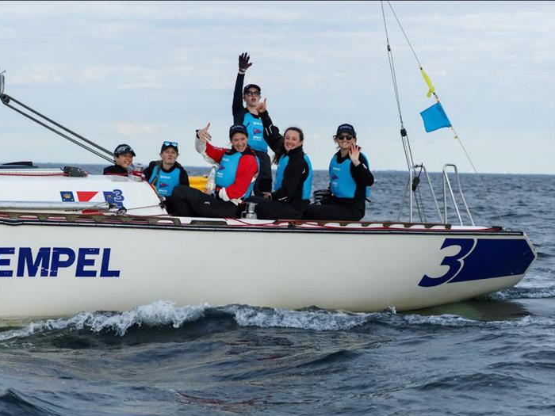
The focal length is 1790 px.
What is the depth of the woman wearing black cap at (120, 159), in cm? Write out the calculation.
Edge pixels: (102, 173), (135, 173)
Actual size ≈ 30.1 cm
Apparent size = 135 - 102 = 33 px
Depth = focal length * actual size / apparent size = 1790 * 30.1 / 33 = 1632.7 cm
